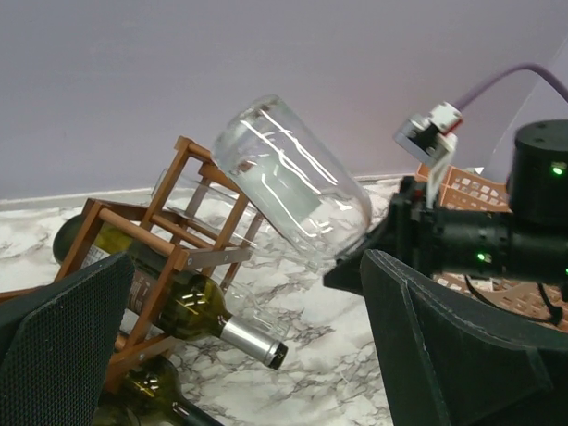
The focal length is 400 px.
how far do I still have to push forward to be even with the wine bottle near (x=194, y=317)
about 10 cm

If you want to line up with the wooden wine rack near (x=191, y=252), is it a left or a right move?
left

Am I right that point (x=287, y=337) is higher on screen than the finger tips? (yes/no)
no

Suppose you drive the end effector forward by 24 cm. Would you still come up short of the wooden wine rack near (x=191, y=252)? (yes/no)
no

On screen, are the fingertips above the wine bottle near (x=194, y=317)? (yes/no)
yes

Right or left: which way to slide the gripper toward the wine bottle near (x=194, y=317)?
left

